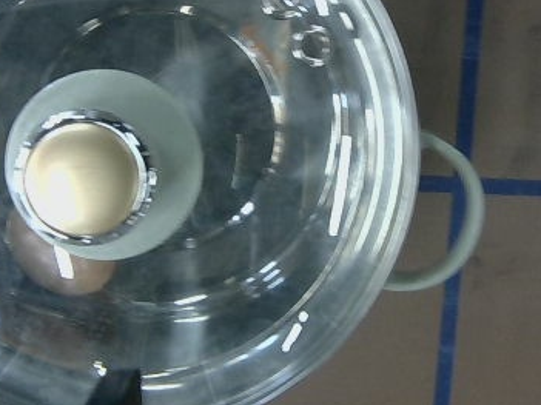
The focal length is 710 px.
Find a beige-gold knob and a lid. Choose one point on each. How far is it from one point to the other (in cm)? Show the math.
Beige-gold knob: at (84, 179), depth ≈ 21.6 cm
Lid: at (117, 125), depth ≈ 22.3 cm
Gap in the image plane ≈ 1.8 cm
Depth gap = 22.3 - 21.6 = 0.7 cm
Distance = sqrt(gap in the image plane^2 + depth gap^2) = sqrt(1.8^2 + 0.7^2) = 1.9 cm
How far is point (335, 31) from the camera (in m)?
0.298
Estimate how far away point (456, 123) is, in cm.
41.7
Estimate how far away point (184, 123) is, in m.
0.257
